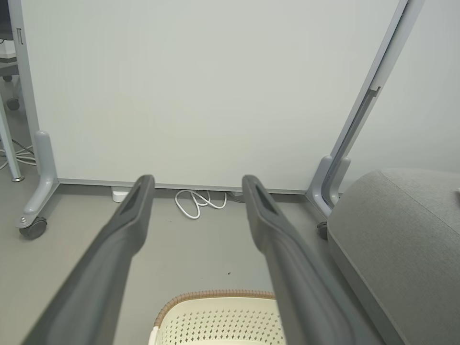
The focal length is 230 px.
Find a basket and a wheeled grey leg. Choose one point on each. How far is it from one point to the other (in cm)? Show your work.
Basket: at (218, 316), depth ~ 44.5 cm
Wheeled grey leg: at (28, 221), depth ~ 60.2 cm
Difference across the image ~ 51.2 cm
Depth difference = 60.2 - 44.5 = 15.7 cm
Total distance = sqrt(difference across the image**2 + depth difference**2) = sqrt(51.2**2 + 15.7**2) = 53.6 cm
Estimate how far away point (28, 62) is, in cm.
56.7
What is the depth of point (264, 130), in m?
0.751
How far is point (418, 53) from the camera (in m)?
0.673
